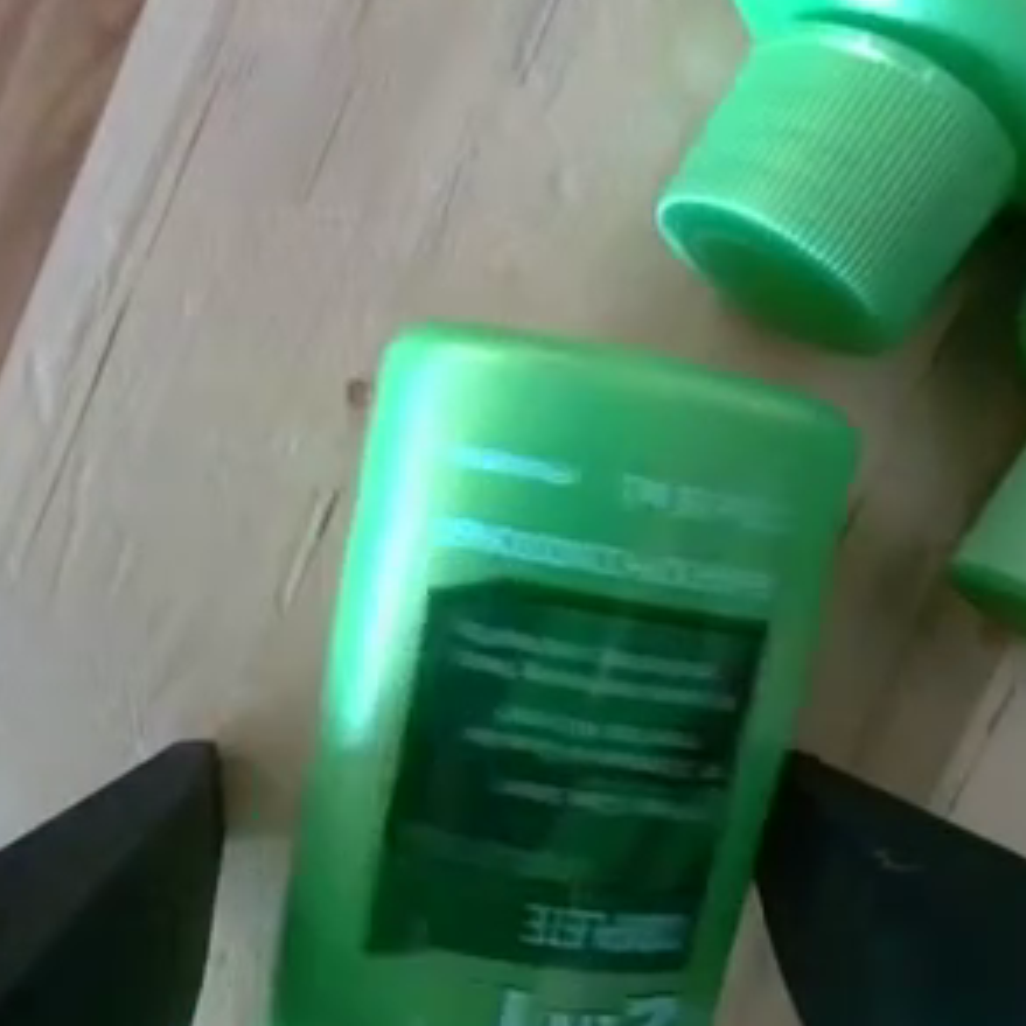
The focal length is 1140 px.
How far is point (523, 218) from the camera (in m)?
0.100
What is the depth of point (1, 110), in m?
0.097
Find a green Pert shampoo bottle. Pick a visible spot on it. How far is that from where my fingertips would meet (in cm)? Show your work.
Where the fingertips would meet: pixel (483, 816), depth ~ 11.0 cm
Green Pert shampoo bottle: pixel (600, 505), depth ~ 7.8 cm
Forward = object depth - fingertip depth = 7.8 - 11.0 = -3.2 cm
Right of the fingertips ~ 0.5 cm
Down from the fingertips ~ -2.7 cm
Distance = sqrt(forward**2 + right**2 + down**2) = sqrt((-3.2)**2 + 0.5**2 + (-2.7)**2) = 4.2 cm
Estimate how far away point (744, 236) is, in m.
0.088
